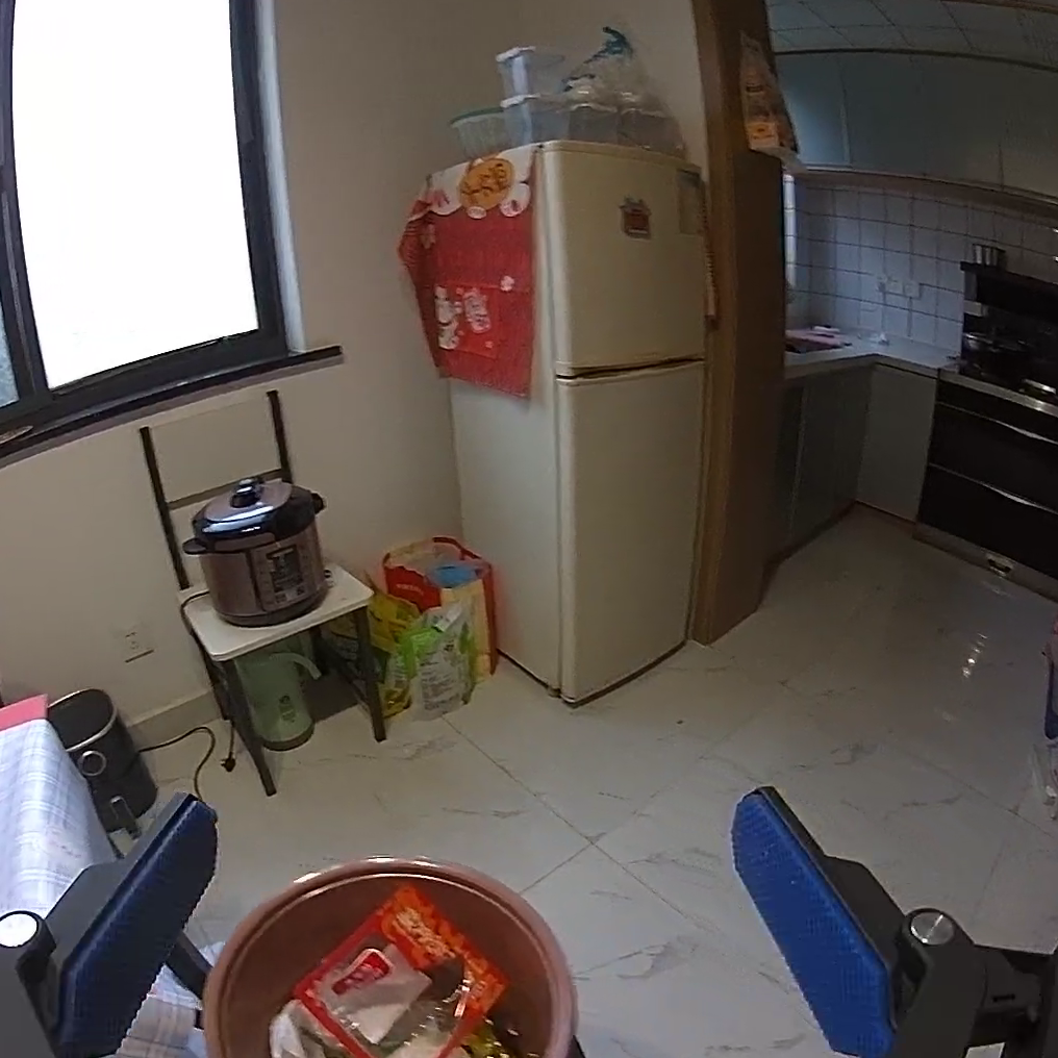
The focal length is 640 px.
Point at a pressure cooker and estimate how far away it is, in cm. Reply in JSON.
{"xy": [260, 555], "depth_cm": 121.1}
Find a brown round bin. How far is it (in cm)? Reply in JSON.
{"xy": [547, 951], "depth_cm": 39.3}
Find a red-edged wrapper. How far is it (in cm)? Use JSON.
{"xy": [406, 992], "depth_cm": 43.4}
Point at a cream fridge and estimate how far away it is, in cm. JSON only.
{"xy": [588, 441], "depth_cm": 130.4}
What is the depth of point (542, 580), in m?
1.549
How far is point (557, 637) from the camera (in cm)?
157.5
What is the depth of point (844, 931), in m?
0.069
